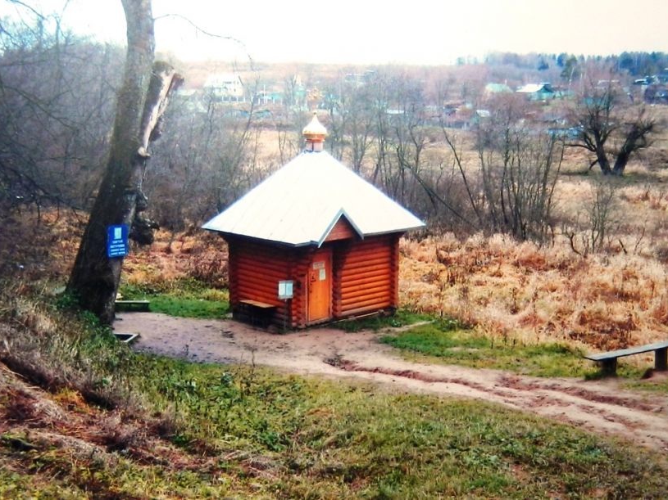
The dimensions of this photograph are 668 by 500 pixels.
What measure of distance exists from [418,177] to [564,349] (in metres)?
19.8

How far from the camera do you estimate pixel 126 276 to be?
2204 cm

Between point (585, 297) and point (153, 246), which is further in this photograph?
point (153, 246)

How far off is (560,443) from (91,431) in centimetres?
554

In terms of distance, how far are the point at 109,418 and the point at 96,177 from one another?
61.8 feet

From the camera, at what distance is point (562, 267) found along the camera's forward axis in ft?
78.5

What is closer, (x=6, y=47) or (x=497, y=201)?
(x=6, y=47)

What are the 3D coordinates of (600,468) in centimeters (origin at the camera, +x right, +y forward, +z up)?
(300, 850, -247)

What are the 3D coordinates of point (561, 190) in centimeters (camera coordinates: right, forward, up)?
(1209, 4011, 319)

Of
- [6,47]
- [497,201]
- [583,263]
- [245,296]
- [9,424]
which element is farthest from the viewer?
[497,201]

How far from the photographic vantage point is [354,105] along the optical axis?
131 feet

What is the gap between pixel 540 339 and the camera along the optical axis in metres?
15.7

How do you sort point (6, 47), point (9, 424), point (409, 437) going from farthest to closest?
1. point (6, 47)
2. point (409, 437)
3. point (9, 424)

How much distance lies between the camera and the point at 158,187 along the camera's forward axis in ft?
108

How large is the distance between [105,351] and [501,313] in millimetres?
10135

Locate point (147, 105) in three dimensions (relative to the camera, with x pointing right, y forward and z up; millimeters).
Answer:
(-3737, 15049, 2901)

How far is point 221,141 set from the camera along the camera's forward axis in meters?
37.3

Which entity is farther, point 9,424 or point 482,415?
point 482,415

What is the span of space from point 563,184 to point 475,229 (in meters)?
11.9

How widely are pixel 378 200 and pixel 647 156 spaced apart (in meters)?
31.5

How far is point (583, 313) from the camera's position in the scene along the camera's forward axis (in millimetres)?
17603

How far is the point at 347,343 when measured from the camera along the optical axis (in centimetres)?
1584

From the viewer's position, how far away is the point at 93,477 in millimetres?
6430
